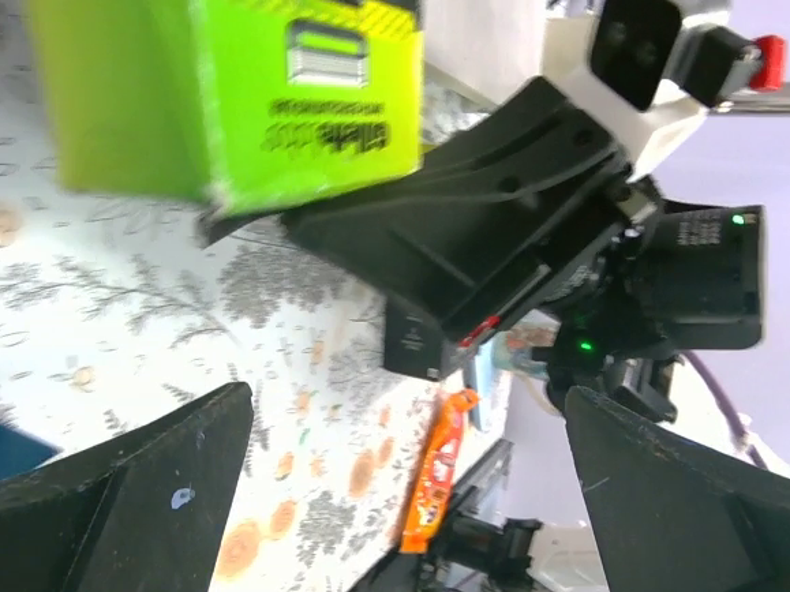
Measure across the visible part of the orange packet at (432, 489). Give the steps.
True span ≈ 17.7 cm
Endpoints: (414, 553), (461, 392)
Span in the image = √((461 − 414)² + (553 − 392)²) = 168 px
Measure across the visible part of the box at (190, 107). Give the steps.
True span ≈ 10.7 cm
Endpoints: (48, 107), (419, 107)
Span in the image = 419 − 48 = 371 px
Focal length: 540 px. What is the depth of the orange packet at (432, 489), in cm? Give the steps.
Distance from the camera = focal length × true span / span in the image = 540 × 17.7 / 168 = 56.9 cm
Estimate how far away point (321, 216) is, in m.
0.177
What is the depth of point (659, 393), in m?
0.314
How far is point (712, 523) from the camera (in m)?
0.077
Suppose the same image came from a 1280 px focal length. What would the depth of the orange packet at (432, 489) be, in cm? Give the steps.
Distance from the camera = focal length × true span / span in the image = 1280 × 17.7 / 168 = 134.9 cm
